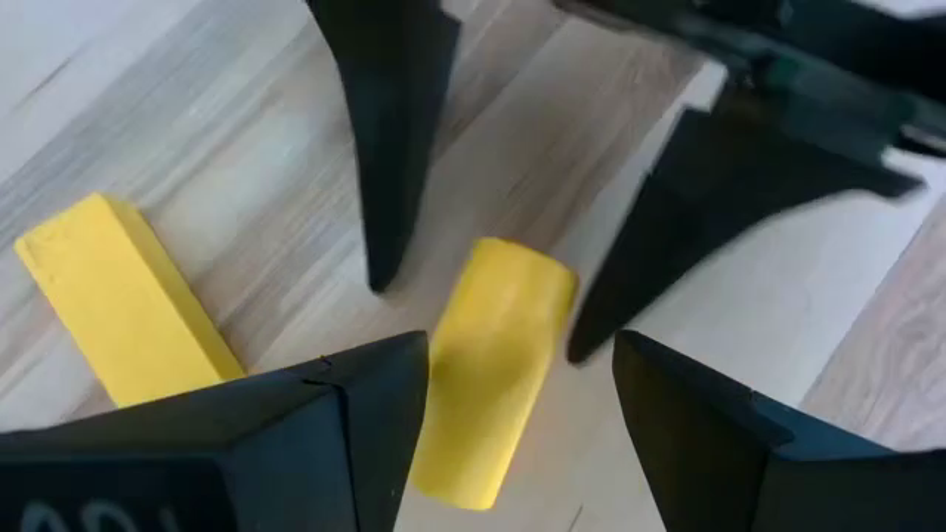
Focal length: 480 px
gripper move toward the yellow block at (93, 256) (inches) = 4 to the left, 1 up, 1 forward
